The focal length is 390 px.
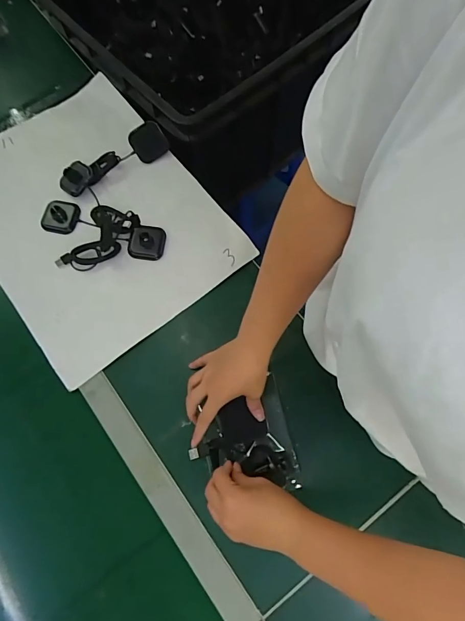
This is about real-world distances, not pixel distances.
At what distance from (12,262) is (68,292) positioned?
10.3cm

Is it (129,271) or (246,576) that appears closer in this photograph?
(246,576)

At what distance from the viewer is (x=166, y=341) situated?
60.7 cm

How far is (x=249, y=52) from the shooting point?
0.809 meters

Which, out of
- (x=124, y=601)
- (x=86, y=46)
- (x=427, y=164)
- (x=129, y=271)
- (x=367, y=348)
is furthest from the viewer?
(x=86, y=46)

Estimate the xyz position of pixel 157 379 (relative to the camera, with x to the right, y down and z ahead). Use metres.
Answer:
(-0.115, 0.106, 0.590)

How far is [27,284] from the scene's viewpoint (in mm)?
627

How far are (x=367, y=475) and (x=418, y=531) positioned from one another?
0.300 feet

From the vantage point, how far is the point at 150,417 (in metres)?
0.571

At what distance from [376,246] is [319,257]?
0.174 meters

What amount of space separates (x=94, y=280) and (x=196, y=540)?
1.393ft

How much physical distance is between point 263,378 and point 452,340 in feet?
1.021

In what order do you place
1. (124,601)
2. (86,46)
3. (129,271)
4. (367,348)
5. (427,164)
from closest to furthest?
(427,164), (367,348), (124,601), (129,271), (86,46)

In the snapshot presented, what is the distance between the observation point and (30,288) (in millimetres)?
627

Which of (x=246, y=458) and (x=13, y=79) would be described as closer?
(x=246, y=458)

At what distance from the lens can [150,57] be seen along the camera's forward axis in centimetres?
78.4

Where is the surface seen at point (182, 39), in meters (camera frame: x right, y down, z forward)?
(-0.103, -0.558, 0.798)

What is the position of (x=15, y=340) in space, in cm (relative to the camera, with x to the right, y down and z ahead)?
(-39.5, 5.4, 70.2)

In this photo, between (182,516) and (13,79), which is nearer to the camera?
(182,516)

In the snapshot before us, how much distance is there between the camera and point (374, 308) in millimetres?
235

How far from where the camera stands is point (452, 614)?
0.292 m

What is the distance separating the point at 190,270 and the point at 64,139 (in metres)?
0.359

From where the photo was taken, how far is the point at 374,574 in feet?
1.097
